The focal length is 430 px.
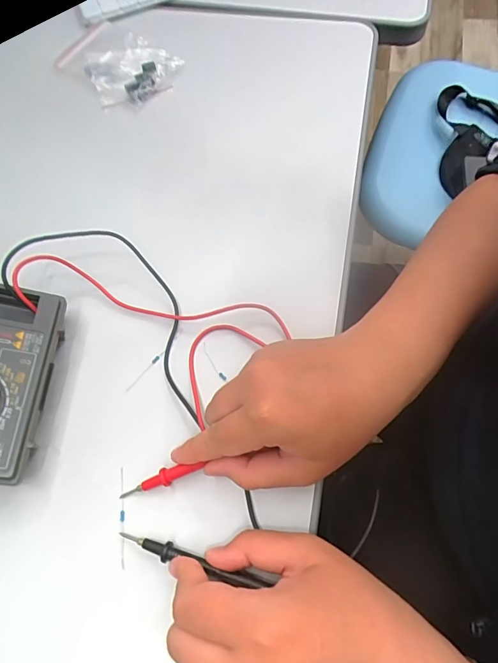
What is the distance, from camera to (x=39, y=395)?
27.1 centimetres

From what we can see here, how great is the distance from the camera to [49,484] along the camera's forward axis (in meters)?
0.273

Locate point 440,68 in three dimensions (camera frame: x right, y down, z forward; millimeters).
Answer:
(311, -428, 693)

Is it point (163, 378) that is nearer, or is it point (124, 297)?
point (163, 378)

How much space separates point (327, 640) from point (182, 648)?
6.8 centimetres

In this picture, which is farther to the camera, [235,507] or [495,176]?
[495,176]

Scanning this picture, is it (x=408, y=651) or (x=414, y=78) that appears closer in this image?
(x=408, y=651)

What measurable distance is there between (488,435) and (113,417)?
0.862 ft

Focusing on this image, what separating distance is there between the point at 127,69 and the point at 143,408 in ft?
1.023

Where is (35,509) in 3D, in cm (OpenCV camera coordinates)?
(-13.5, 11.3, 27.0)

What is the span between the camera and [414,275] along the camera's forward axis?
0.281 meters

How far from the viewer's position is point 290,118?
0.525 meters

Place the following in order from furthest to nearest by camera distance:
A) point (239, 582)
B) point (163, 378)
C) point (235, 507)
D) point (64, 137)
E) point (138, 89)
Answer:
point (64, 137) → point (138, 89) → point (163, 378) → point (235, 507) → point (239, 582)

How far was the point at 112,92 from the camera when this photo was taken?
1.268 feet

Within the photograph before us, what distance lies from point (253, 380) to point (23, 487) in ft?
0.566

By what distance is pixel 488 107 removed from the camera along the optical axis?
2.257ft

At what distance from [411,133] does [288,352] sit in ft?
1.843

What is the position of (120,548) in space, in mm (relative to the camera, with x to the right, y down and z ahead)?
(-78, 132, 258)

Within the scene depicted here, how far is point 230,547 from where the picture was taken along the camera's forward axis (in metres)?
0.237

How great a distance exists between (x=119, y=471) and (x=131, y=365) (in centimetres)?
7.1

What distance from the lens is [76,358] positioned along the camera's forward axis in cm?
30.3

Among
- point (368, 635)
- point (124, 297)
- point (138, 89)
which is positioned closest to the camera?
point (368, 635)

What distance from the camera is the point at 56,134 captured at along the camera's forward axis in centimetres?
42.1
